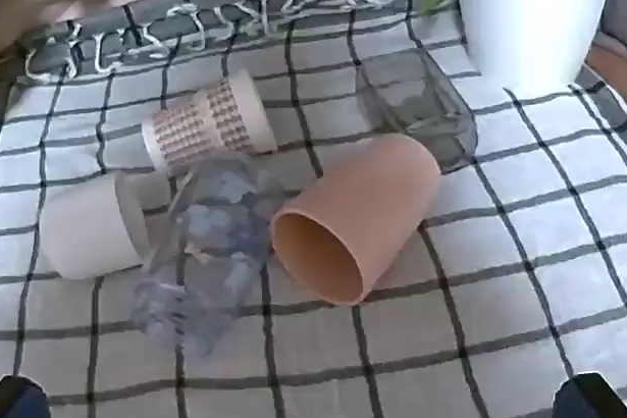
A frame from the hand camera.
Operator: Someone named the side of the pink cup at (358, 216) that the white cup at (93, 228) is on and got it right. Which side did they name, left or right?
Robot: left
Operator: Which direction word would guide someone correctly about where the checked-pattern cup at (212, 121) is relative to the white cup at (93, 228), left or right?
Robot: right
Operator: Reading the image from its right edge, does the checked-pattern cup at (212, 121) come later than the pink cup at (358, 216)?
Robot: yes
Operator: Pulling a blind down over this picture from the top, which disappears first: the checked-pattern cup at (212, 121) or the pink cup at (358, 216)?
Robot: the checked-pattern cup
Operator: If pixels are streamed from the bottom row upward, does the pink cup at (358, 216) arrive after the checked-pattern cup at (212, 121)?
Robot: no
